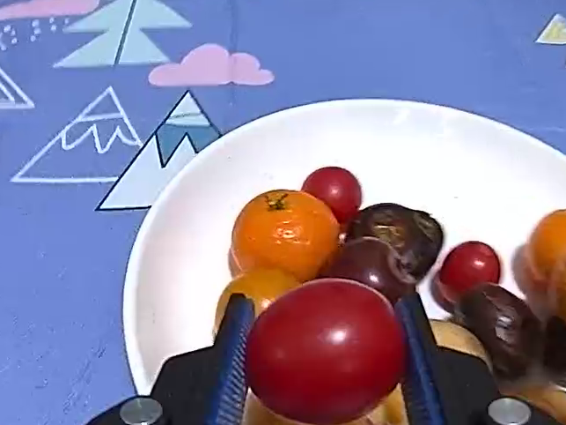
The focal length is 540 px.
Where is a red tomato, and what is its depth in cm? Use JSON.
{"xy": [328, 346], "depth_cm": 9.9}
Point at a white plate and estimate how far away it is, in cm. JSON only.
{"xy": [474, 171], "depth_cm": 30.5}
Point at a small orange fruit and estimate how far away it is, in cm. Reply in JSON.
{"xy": [558, 230], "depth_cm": 23.5}
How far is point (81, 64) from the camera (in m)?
0.364
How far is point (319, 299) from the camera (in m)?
0.106
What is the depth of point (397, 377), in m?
0.106
